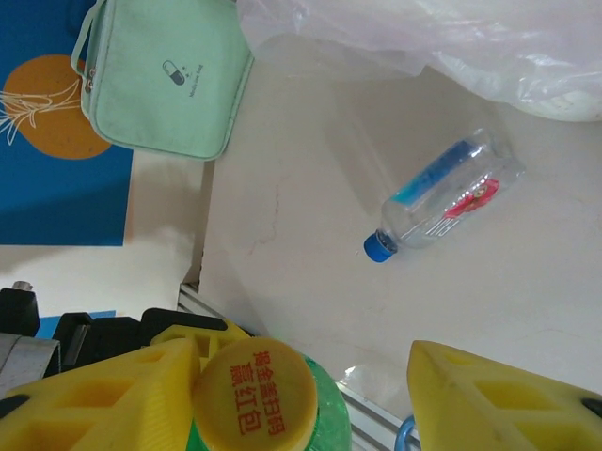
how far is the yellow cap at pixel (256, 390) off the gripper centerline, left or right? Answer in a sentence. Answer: Relative to the jaws, the side-to-side position of the yellow cap at pixel (256, 390) is 1.1 centimeters left.
